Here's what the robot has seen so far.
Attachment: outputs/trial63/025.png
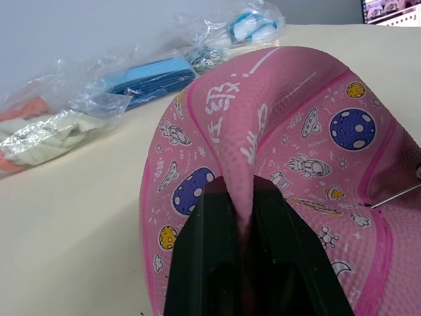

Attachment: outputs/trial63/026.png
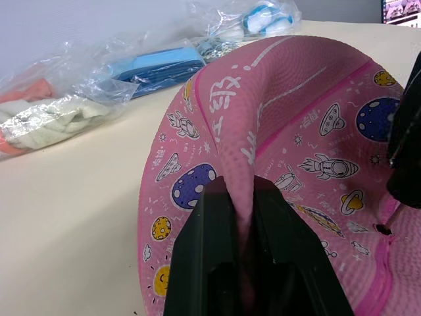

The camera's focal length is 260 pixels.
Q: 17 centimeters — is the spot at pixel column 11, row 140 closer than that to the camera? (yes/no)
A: no
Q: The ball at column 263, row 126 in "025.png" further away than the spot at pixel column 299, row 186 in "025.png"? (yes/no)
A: no
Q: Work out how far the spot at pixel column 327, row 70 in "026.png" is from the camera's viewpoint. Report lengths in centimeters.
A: 12.9
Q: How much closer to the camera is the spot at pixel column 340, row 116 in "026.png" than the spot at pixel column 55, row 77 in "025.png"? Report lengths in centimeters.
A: 34.9
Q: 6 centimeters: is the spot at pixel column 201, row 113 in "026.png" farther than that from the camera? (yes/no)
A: yes
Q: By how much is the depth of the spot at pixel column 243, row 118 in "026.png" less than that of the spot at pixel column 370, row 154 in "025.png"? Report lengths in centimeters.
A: 5.9
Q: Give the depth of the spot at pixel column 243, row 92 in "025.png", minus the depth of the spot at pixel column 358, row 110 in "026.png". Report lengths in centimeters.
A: -4.4
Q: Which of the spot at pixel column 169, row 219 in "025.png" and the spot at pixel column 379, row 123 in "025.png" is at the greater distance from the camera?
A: spot at pixel column 379, row 123 in "025.png"
